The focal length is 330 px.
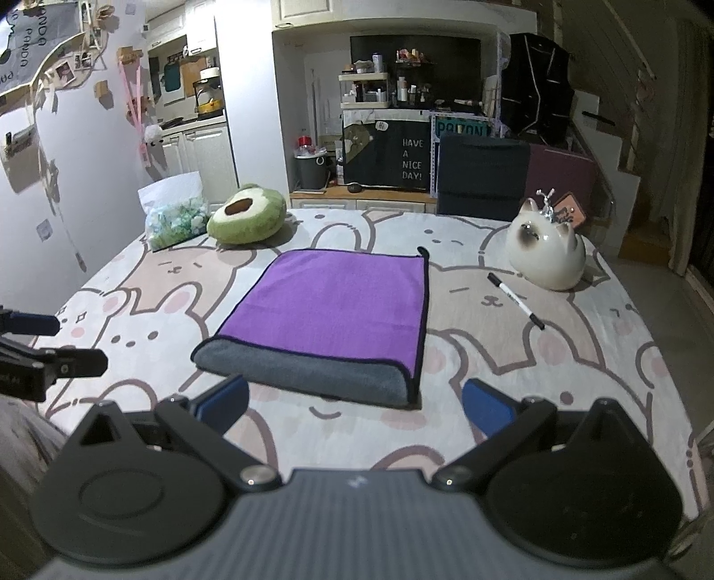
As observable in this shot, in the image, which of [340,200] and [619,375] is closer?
[619,375]

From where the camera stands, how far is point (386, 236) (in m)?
0.671

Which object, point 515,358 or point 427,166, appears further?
point 427,166

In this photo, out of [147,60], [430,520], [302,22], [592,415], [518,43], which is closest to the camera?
[430,520]

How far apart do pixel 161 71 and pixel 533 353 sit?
3.597 meters

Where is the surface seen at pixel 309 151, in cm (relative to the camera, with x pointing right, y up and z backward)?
(-34.3, 109.8, -221.4)

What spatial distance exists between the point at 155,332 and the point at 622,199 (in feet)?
8.725

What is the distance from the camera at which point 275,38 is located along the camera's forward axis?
1.627m

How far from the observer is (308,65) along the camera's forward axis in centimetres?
205.2

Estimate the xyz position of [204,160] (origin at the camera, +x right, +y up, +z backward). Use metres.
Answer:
(-1.213, 1.134, -2.265)

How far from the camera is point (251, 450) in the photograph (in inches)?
12.45

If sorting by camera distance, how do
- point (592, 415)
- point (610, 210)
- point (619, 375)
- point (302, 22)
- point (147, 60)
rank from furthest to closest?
1. point (610, 210)
2. point (302, 22)
3. point (147, 60)
4. point (619, 375)
5. point (592, 415)

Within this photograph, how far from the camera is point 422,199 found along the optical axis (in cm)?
215.8

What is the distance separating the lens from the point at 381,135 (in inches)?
79.18

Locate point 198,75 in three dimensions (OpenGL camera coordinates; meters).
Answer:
(-1.391, 2.006, -2.156)

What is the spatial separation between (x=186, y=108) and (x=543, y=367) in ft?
10.692

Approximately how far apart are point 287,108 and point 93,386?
2.218 meters

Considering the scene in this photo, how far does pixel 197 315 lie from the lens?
499mm

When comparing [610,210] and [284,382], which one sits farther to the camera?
[610,210]

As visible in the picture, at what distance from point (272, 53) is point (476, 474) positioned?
2.383m

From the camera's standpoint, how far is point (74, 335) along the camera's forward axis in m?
0.464

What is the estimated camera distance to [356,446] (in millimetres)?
321

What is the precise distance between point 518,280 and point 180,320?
578 mm
